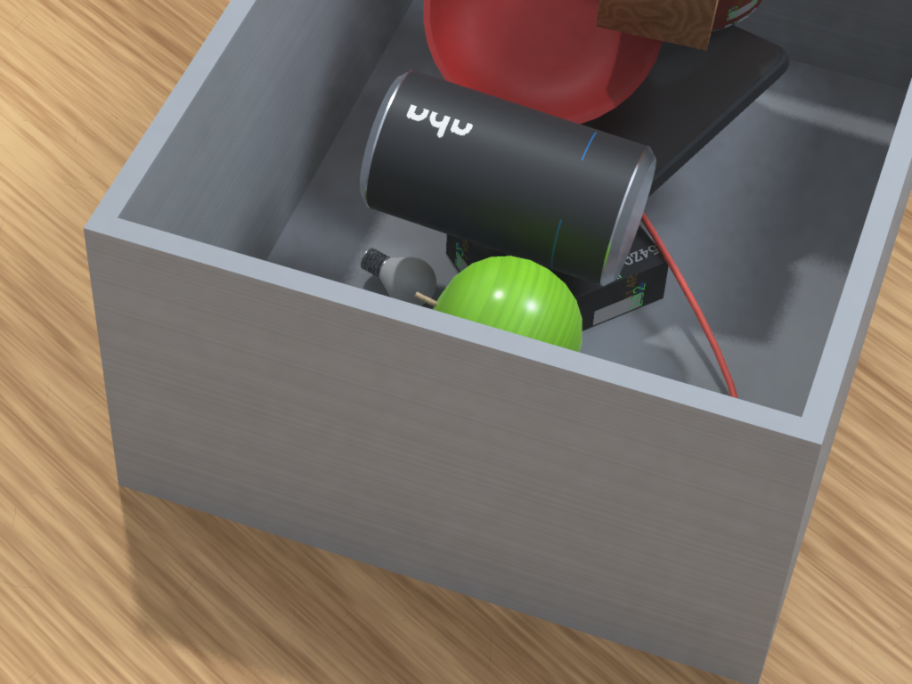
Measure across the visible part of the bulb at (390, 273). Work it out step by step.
True size ≈ 4.0 cm
Opposite edges: (360, 265), (436, 286)
Size in pixels = √((436 − 360)² + (286 − 265)²) = 79 px
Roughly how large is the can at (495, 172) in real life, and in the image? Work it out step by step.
True size ≈ 12.7 cm
Opposite edges: (370, 131), (640, 221)
Size in pixels = √((640 − 370)² + (221 − 131)²) = 285 px
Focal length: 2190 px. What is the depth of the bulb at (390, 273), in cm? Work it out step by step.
Depth = focal length × true size ÷ size in pixels = 2190 × 4.0 ÷ 79 = 110.9 cm
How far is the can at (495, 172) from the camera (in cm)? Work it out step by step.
Depth = focal length × true size ÷ size in pixels = 2190 × 12.7 ÷ 285 = 97.6 cm
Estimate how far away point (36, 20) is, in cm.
119.8
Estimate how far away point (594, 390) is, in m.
0.832
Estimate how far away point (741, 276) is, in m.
1.090
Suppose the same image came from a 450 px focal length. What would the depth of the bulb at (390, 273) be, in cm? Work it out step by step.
Depth = focal length × true size ÷ size in pixels = 450 × 4.0 ÷ 79 = 22.8 cm
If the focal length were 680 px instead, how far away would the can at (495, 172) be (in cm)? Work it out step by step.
Depth = focal length × true size ÷ size in pixels = 680 × 12.7 ÷ 285 = 30.3 cm
